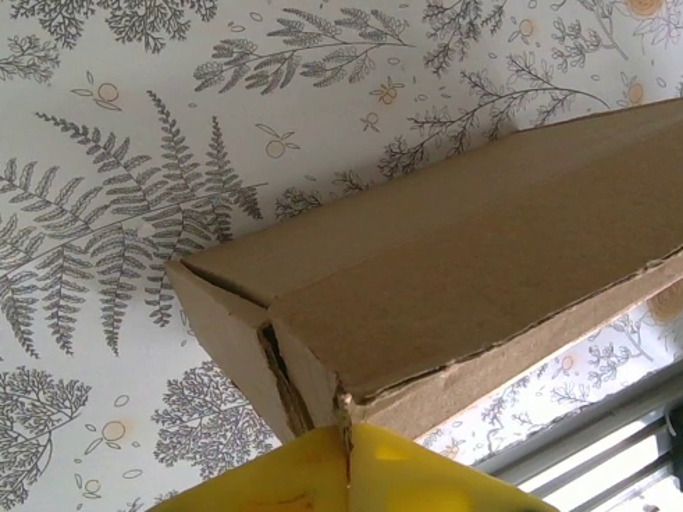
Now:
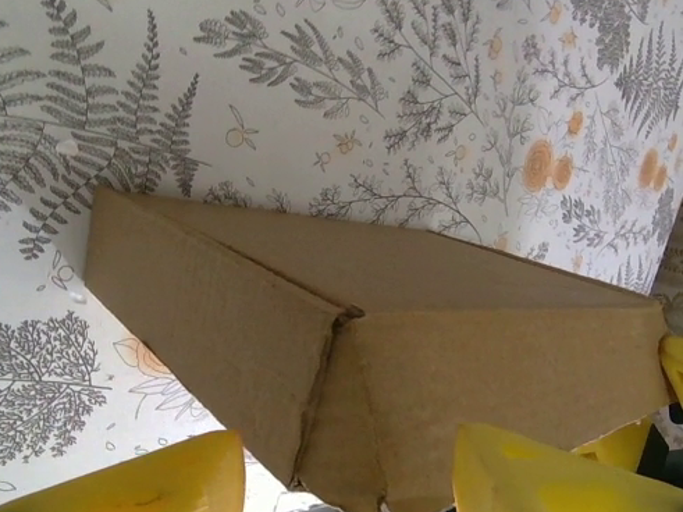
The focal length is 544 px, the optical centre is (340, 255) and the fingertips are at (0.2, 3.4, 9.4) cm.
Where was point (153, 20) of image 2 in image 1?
[155, 96]
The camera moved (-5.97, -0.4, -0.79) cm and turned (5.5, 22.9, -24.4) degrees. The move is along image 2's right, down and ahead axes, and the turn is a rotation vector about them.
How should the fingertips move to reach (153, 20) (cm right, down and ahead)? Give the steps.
Match in image 1: (155, 96)
Lens distortion: small
Without the rotation = (155, 96) rotated by (-5.5, -22.9, 24.4) degrees = (-25, -2)
Parallax in x = -25 - 153 = -178 px
Pixels from centre = -25 - 340 = -365 px
Depth = (focal length · move right - pixels from centre · move ahead) / parallax = (544 · (-5.97) - (-365) · (-0.79)) / (-178) = (-3247.68 - 288.35) / (-178) = -3536.03 / (-178) = 19.9 cm
Right of the camera = (x - centre x) · depth / focal length = (153 - 340) · 19.9 / 544 = -6.8 cm
Down from the camera = (y - centre y) · depth / focal length = (20 - 255) · 19.9 / 544 = -8.6 cm
Offset = (right, down, depth) - fingertips = (-6.8, -8.6, 19.9) - (0.2, 3.4, 9.4) = (-7.0, -12.0, 10.5) cm
If I closed now, would that point be between the fingertips? no
